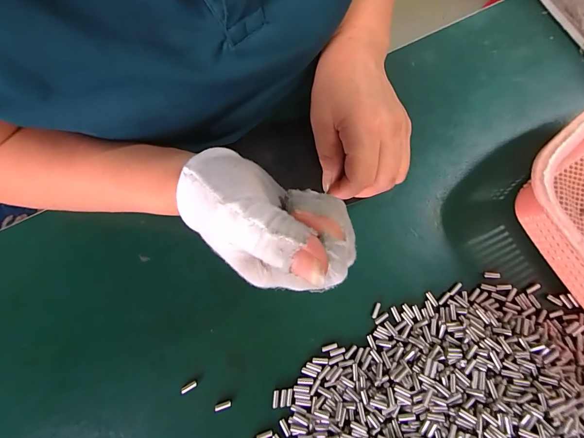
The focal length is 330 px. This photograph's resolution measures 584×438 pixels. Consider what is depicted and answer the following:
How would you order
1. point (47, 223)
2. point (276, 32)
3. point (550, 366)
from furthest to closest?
1. point (47, 223)
2. point (550, 366)
3. point (276, 32)

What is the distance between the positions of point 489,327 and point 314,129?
0.220 m

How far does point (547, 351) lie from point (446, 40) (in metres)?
0.300

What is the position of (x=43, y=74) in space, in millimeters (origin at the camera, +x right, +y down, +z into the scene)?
(-122, -71, 160)

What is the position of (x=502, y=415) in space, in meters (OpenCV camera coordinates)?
(0.156, 0.146, 0.242)

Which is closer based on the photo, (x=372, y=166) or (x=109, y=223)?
(x=372, y=166)

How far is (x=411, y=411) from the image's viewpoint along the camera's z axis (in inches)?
9.95

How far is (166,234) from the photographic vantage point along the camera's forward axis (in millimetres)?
297

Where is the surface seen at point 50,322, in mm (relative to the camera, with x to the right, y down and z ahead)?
(-208, 89, 280)

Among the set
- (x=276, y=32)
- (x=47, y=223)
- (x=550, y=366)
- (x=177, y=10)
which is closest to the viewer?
(x=177, y=10)

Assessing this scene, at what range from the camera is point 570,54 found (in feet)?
1.091

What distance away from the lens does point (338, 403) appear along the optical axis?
0.260m

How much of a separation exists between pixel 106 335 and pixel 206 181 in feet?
0.644

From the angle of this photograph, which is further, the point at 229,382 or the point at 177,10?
the point at 229,382

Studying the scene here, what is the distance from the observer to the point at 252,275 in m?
0.178

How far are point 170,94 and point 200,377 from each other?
0.222m

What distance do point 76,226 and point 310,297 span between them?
22.1 centimetres

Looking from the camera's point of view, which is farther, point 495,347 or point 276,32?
point 495,347

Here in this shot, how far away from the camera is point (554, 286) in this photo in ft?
0.933

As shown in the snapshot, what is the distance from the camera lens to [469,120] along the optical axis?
31.8cm

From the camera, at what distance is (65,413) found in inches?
10.56

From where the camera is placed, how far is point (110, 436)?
0.863ft

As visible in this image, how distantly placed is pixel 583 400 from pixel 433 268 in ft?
0.462
